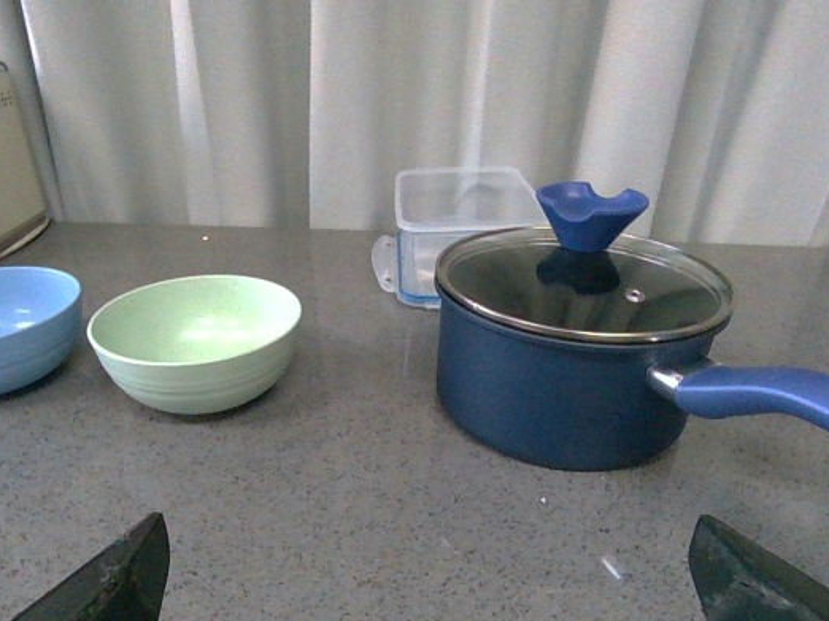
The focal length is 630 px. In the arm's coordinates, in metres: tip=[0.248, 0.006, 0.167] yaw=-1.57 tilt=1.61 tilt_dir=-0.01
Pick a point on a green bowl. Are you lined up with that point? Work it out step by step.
Green bowl: pixel (200, 342)
Spot straight below the gripper: below the image
Error right in the image ≈ -0.134 m
Error up in the image ≈ 0.356 m
Image right, in the arm's axes = (cos(yaw), sin(yaw)) = (cos(-1.57), sin(-1.57)) = (0.001, -1.000)
Image up, in the arm's axes = (-sin(yaw), cos(yaw)) = (1.000, 0.001)
Move = error right * image right + error up * image up = -0.134 * (0.001, -1.000) + 0.356 * (1.000, 0.001) = (0.356, 0.134) m
Goal = tip + move = (0.248, 0.006) + (0.356, 0.134) = (0.604, 0.140) m
Length of the move = sqrt(0.356^2 + 0.134^2) = 0.380 m
Lined up (within 0.02 m)? 0.380 >= 0.02, so no
